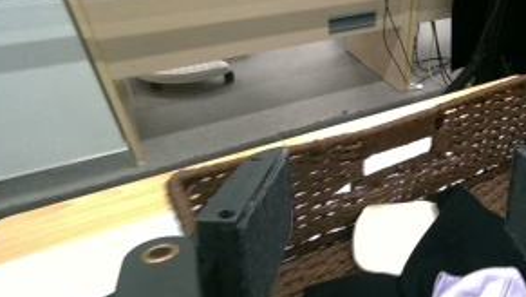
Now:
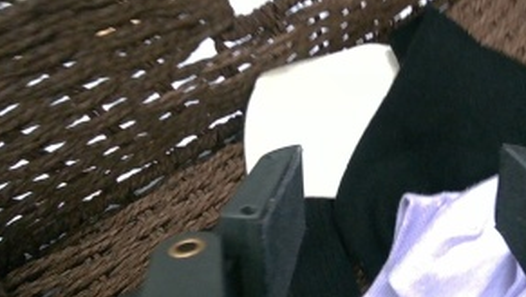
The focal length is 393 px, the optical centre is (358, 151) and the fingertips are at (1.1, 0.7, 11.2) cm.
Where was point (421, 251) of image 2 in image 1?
[448, 295]
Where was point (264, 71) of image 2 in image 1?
[368, 205]
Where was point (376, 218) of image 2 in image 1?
[422, 288]
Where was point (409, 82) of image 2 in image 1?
[445, 218]
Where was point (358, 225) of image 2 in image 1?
[412, 291]
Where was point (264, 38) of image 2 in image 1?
[373, 188]
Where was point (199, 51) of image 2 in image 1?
[344, 188]
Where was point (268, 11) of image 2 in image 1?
[377, 175]
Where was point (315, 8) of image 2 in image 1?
[399, 177]
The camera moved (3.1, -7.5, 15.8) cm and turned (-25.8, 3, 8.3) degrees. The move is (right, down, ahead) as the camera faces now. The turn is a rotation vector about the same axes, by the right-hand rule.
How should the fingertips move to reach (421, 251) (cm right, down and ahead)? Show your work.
Match in image 1: (448, 295)
Lens distortion: small
Corrected for the turn = (448, 295) rotated by (25.8, -3, -8.3) degrees = (428, 100)
Parallax in y = 100 − 251 = -151 px
Pixels from centre = 100 − 151 = -51 px
Depth = (focal length × move down − pixels from centre × move ahead) / parallax = (393 × (-7.5) − (-51) × 15.8) / (-151) = (-2947.5 − (-805.8)) / (-151) = -2141.7 / (-151) = 14.2 cm
Right of the camera = (x − centre x) × depth / focal length = (421 − 358) × 14.2 / 393 = 2.3 cm
Down from the camera = (y − centre y) × depth / focal length = (251 − 151) × 14.2 / 393 = 3.6 cm
Offset = (right, down, depth) − fingertips = (2.3, 3.6, 14.2) − (1.1, 0.7, 11.2) = (1.2, 2.9, 3.0) cm
Would closing now pinch that exact spot? no
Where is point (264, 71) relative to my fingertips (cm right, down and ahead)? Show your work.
Match in image 1: (368, 205)
Lens distortion: small
Corrected for the turn = (368, 205) rotated by (25.8, -3, -8.3) degrees = (342, 24)
Parallax in x = 342 − 264 = 78 px
Pixels from centre = 342 − 358 = -16 px
Depth = (focal length × move right − pixels from centre × move ahead) / parallax = (393 × 3.1 − (-16) × 15.8) / 78 = (1218.3 − (-252.8)) / 78 = 1471.1 / 78 = 18.9 cm
Right of the camera = (x − centre x) × depth / focal length = (264 − 358) × 18.9 / 393 = -4.5 cm
Down from the camera = (y − centre y) × depth / focal length = (71 − 151) × 18.9 / 393 = -3.8 cm
Offset = (right, down, depth) − fingertips = (-4.5, -3.8, 18.9) − (1.1, 0.7, 11.2) = (-5.6, -4.5, 7.7) cm
Would closing now pinch that exact spot? no
